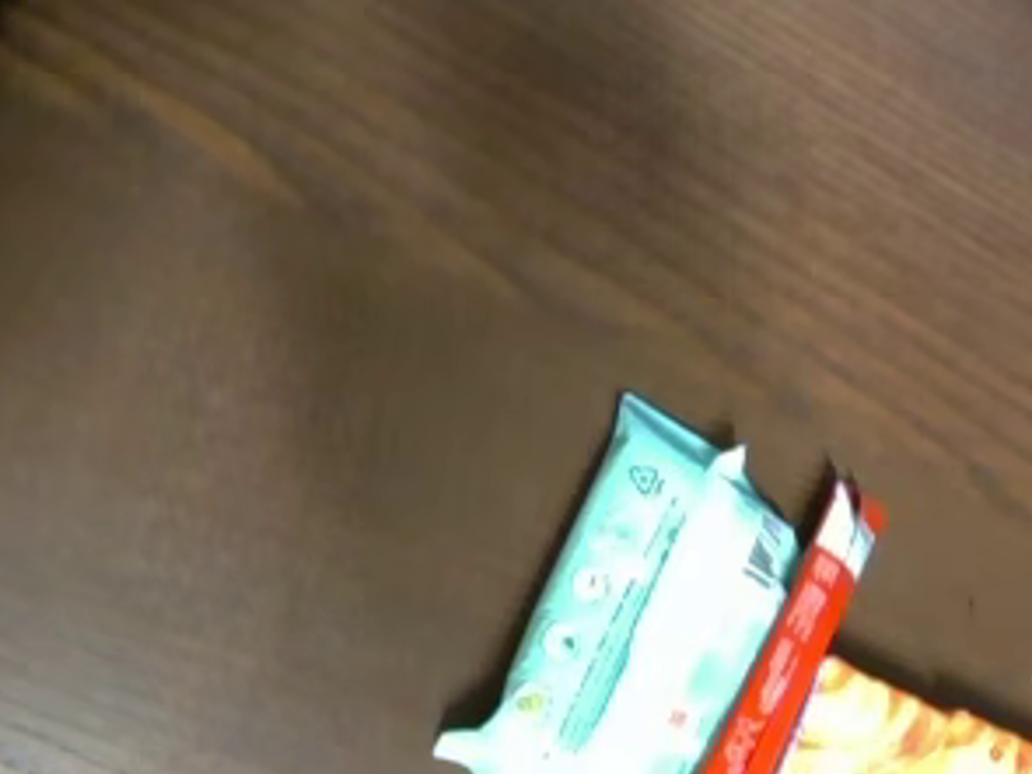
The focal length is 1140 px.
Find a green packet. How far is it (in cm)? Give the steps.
Position in the image: (669, 583)
Endpoints: (543, 589), (738, 693)
Span in pixels = sqrt((738 - 543)^2 + (693 - 589)^2) = 221 px
Physical span ≈ 6.6 cm
Depth = focal length * physical span / span in pixels = 1140 * 6.6 / 221 = 34.0 cm
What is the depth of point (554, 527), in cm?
35.4
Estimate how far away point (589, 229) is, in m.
0.369
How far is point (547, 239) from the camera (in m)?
0.363
